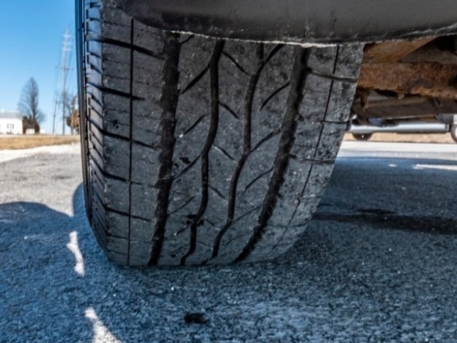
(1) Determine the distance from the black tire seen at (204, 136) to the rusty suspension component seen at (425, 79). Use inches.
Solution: Roughly 15.9 inches in a straight line.
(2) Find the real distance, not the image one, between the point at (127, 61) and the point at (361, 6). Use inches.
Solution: I'd say 7.6 inches.
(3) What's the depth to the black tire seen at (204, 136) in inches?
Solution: Its depth is about 17.0 inches.
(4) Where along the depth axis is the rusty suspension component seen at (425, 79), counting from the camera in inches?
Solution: It's roughly 26.2 inches from the lens.
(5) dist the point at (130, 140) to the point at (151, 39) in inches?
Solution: It comes to 3.7 inches.
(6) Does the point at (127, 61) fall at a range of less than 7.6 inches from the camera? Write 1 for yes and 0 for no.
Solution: 0
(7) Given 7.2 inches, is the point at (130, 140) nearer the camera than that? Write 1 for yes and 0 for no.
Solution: 0
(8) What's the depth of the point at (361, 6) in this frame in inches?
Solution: Estimated at 10.5 inches.
